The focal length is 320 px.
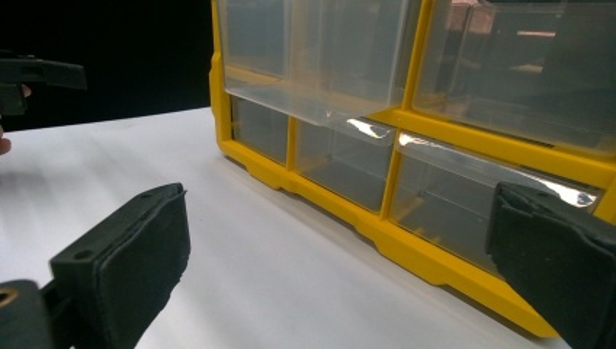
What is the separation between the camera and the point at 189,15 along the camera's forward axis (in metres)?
0.682

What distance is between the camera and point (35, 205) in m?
0.301

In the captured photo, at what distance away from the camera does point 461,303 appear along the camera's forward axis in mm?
226

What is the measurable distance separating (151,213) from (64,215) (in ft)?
0.941

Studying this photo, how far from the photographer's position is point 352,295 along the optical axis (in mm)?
226

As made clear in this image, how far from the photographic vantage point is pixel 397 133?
23.6 centimetres

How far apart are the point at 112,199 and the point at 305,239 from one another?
20.2 cm

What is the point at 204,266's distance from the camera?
0.243 metres

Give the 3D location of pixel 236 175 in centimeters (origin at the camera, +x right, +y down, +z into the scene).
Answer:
(-8.7, 0.1, 38.7)

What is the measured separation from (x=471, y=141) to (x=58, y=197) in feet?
1.239

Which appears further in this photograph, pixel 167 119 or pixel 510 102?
pixel 167 119

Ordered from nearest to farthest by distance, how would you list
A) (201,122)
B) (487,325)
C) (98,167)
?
(487,325), (98,167), (201,122)

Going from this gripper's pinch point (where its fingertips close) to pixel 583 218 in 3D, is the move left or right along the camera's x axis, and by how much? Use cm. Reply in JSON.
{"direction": "right", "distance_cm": 4.9}

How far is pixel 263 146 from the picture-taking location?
37.7 cm

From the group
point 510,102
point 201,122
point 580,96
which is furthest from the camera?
point 201,122

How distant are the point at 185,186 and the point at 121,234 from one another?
30.4 cm

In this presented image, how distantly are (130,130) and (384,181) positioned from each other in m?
0.437

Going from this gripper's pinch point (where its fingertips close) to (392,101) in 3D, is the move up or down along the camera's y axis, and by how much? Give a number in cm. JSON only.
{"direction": "up", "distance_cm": 6.0}

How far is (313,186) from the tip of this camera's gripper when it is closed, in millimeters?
206

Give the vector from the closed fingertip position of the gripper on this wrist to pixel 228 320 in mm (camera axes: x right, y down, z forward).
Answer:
(-59, 87, 89)

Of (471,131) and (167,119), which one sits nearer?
(471,131)

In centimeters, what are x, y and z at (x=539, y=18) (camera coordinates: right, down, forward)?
(12.4, -8.4, 16.8)

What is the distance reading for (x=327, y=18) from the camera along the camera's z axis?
24.4cm

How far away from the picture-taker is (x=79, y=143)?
446 mm

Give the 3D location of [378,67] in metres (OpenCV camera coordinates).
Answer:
(0.051, -0.077, 0.227)

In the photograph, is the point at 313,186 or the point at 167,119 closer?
the point at 313,186

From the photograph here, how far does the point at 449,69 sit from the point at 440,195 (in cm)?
8.8
